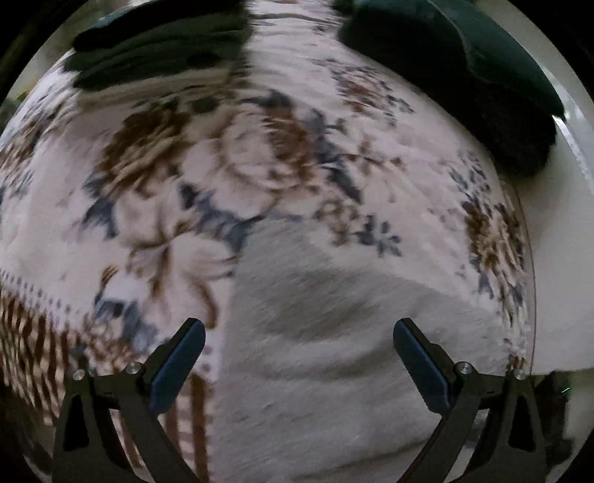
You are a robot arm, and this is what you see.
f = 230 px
Input: Tell me how far into the scene the floral blanket seen at (185, 167) sits, measured from the camera.
Output: 23.6 cm
Input: I want to know how far pixel (367, 330) is from the camera.
Output: 23.8 cm
Input: what depth is pixel (244, 329) at
Output: 20.8 cm
Input: Work out how far pixel (257, 337) is from the camera's viewpoint.
Output: 20.9 cm
Input: Now find how far pixel (367, 330) is from the floral blanket seen at (185, 167).
Output: 28.6 cm
Input: Estimate depth: pixel (180, 213).
Output: 22.2 cm
Input: Estimate, in the real 3D scene, the distance from pixel (244, 329) to pixel (243, 220).
Output: 11.5 cm
